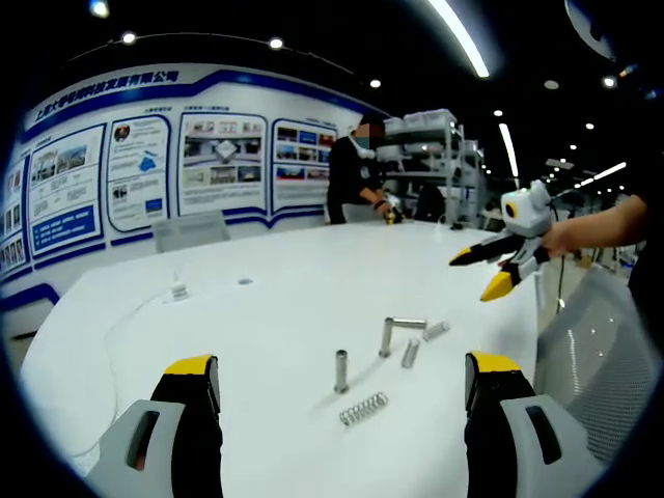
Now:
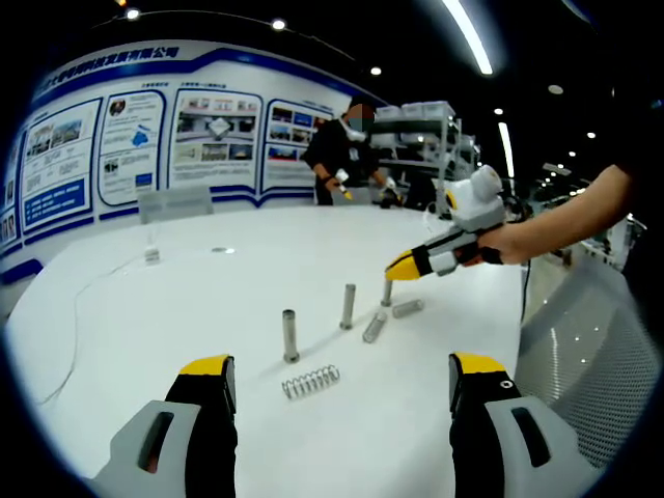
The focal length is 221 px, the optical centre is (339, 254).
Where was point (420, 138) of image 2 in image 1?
[424, 147]
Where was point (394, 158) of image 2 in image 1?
[401, 170]
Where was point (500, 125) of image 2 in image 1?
[501, 126]
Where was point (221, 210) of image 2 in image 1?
[237, 234]
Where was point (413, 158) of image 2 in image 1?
[420, 168]
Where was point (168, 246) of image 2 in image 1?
[193, 279]
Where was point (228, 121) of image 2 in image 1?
[235, 144]
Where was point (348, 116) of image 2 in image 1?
[356, 134]
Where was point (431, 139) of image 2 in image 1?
[435, 148]
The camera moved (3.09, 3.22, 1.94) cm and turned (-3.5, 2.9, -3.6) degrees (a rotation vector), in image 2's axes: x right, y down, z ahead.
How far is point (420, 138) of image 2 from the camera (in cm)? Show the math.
In image 1: (424, 147)
Lens distortion: too large to triangulate
Depth by eye ≈ 297.6 cm
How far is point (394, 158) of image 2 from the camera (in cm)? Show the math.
In image 1: (401, 170)
Lens distortion: too large to triangulate
Depth by eye ≈ 230.7 cm
